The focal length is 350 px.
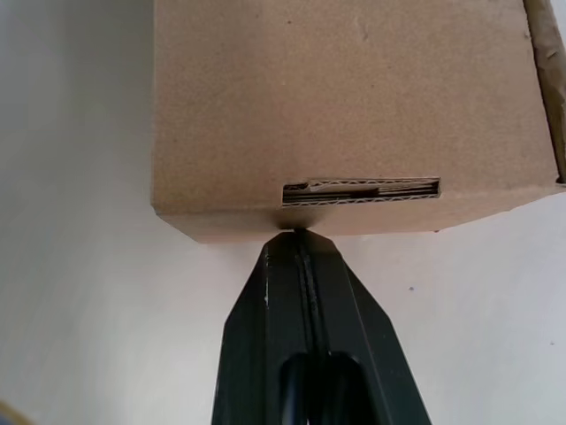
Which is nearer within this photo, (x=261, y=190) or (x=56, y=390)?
(x=261, y=190)

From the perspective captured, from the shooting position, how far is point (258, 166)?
6.5 cm

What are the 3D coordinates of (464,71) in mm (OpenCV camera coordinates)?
(41, -31, 76)

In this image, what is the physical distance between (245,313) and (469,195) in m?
0.050

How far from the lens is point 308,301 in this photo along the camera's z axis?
0.207ft

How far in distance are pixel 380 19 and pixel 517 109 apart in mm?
36

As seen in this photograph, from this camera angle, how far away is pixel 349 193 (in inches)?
2.77

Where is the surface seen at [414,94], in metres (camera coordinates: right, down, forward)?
(0.028, -0.024, 0.072)

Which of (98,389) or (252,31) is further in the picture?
(98,389)

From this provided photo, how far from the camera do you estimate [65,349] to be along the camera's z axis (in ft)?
0.376

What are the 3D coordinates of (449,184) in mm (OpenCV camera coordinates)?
(34, -6, 70)

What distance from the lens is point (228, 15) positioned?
2.76 inches

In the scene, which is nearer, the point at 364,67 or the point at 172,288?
the point at 364,67

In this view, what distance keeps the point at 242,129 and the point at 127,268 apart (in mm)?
77

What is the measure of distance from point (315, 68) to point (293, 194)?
0.085 ft

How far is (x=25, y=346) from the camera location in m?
0.114

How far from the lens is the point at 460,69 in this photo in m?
0.076

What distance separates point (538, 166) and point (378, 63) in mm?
41

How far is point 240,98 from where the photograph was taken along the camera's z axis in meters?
0.067

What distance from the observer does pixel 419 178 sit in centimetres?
6.9

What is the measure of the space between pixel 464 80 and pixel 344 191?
37mm
